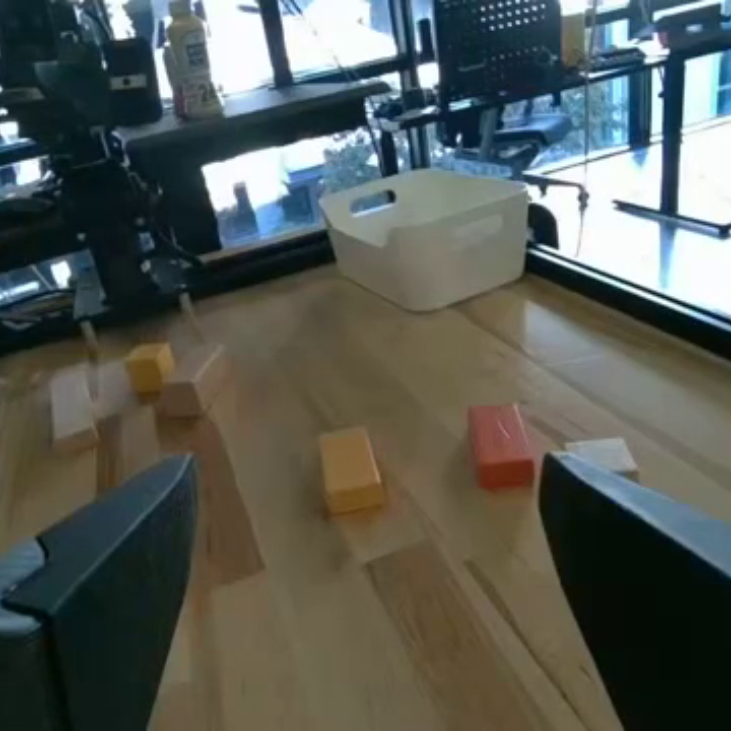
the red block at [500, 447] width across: 0.028 m
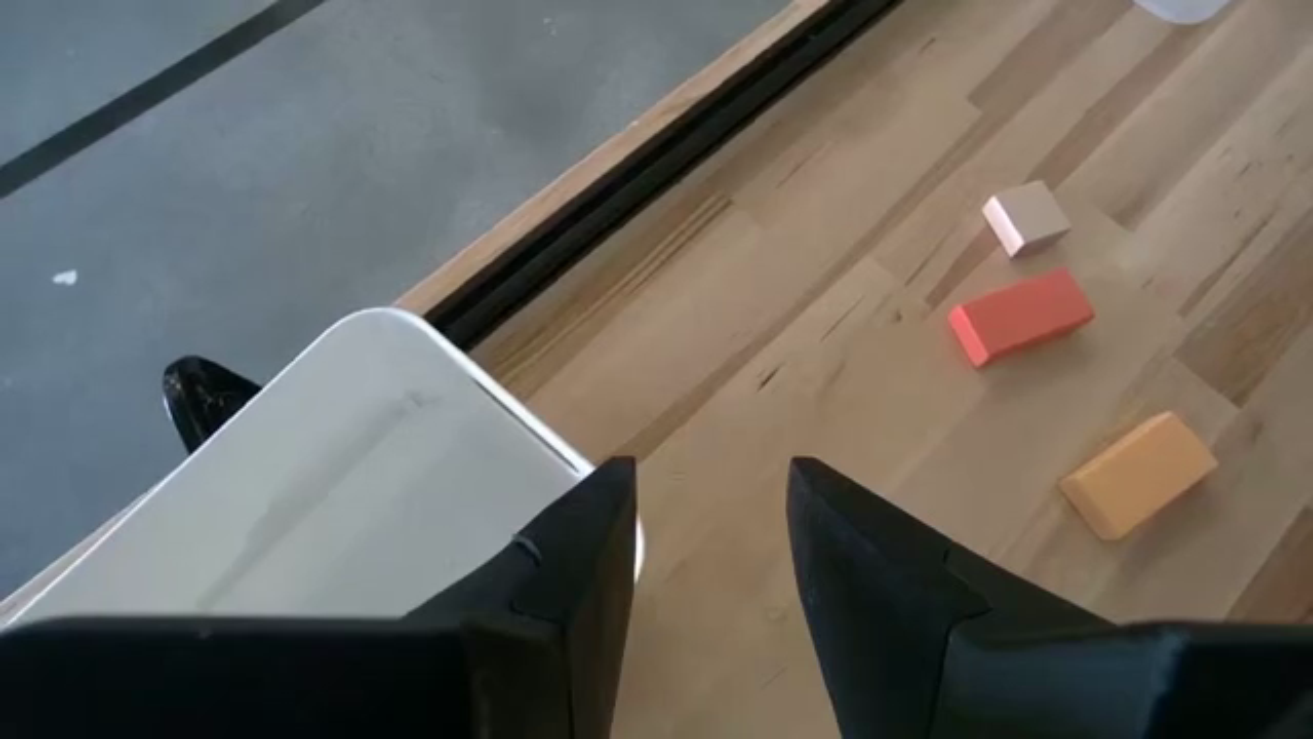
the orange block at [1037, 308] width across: 0.029 m
